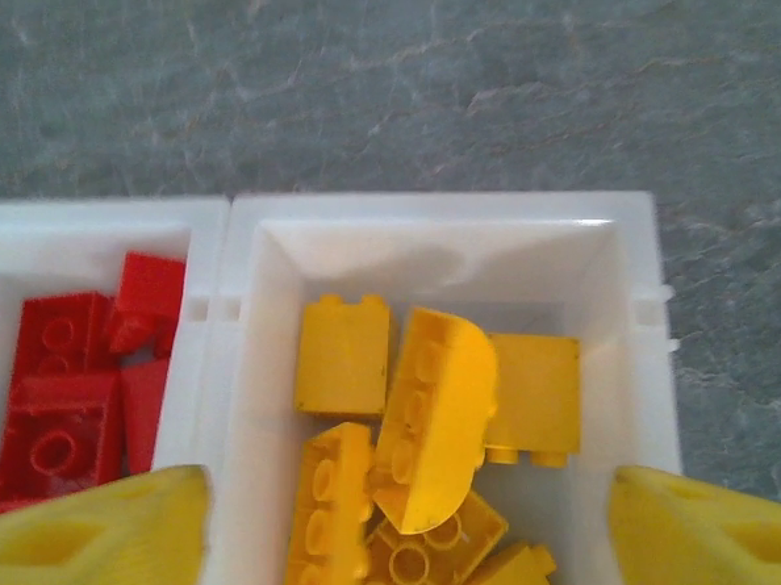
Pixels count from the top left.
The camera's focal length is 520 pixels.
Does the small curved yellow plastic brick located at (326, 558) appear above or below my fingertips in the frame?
Below.
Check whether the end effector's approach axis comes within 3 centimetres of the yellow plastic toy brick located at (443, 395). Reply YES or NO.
YES.
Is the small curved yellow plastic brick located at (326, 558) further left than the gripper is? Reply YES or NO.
YES.
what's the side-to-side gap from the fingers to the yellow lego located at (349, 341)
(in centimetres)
Left: 2.1 centimetres.
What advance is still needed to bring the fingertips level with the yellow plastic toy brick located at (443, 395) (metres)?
Approx. 0.051 metres.
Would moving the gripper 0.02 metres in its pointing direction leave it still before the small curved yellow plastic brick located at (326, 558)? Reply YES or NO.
YES.
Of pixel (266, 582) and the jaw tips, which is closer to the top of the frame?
The jaw tips.
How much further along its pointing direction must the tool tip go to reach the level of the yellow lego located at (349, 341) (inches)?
Approx. 3.2 inches.
